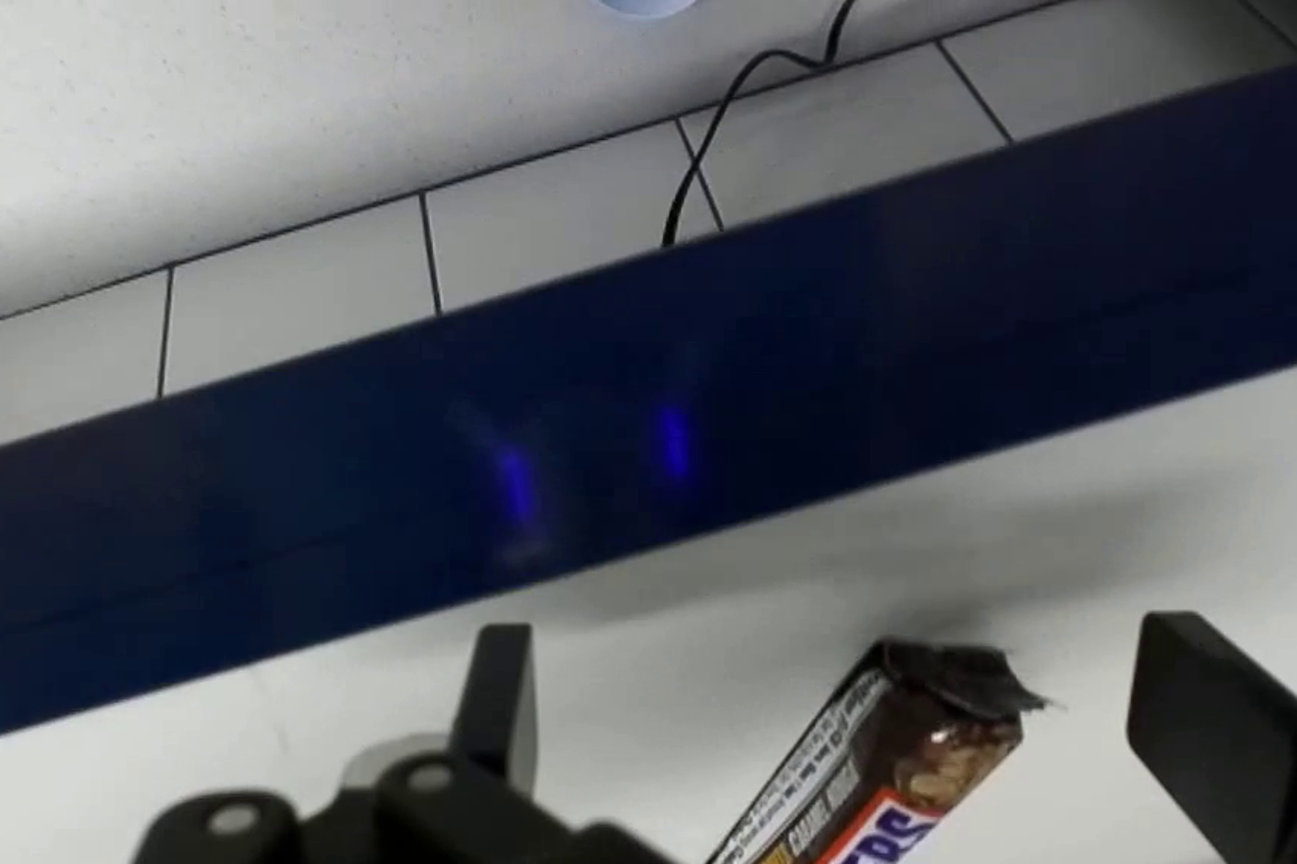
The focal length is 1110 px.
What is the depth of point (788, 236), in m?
0.22
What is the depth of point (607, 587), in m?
0.18
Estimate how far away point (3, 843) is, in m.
0.21
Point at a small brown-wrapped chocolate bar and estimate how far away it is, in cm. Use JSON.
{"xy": [915, 729], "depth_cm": 20.8}
